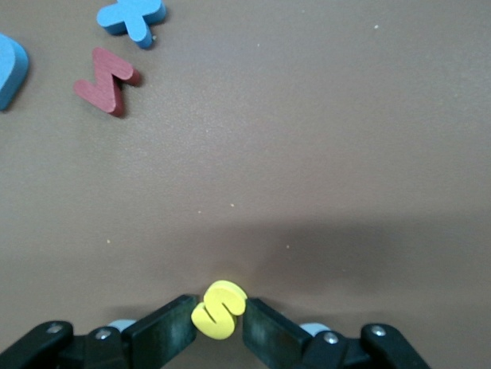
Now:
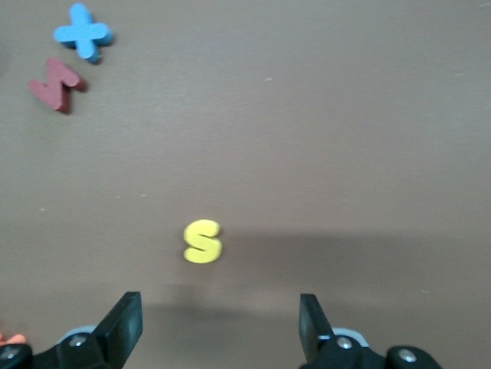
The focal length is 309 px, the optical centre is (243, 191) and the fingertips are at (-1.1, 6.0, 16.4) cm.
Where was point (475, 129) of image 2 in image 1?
out of view
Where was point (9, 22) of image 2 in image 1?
[43, 18]
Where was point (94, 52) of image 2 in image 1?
[147, 32]
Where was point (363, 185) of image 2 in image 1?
out of view
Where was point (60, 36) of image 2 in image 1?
[105, 19]
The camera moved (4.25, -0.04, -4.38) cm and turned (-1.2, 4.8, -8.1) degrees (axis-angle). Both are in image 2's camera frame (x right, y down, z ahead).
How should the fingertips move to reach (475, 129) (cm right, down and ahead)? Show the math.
Same point in image 1: out of view, so can't triangulate
Depth by eye ≈ 18.2 cm
Right of the camera ≈ 13.9 cm
Down from the camera ≈ -3.7 cm
Offset = (right, down, depth) - fingertips = (13.9, -3.7, 18.2) - (-1.1, 6.0, 16.4) = (15.0, -9.7, 1.8) cm
Would closing now pinch that exact spot? no
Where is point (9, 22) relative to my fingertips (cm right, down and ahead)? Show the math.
Same point in image 1: (43, 18)
Lens distortion: small
Corrected for the turn = (43, 18) rotated by (1.2, -4.8, 8.1) degrees = (31, -31)
Disparity in y = -31 - 22 = -53 px
Pixels from centre = -31 - 191 = -222 px
Depth = (focal length × move down - pixels from centre × move ahead) / disparity = (309 × (-0.04) - (-222) × (-4.38)) / (-53) = (-12.36 - 972.36) / (-53) = -984.72 / (-53) = 18.6 cm
Right of the camera ≈ -14.2 cm
Down from the camera ≈ -10.3 cm
Offset = (right, down, depth) - fingertips = (-14.2, -10.3, 18.6) - (-1.1, 6.0, 16.4) = (-13.1, -16.3, 2.2) cm
Would closing now pinch that exact spot? no
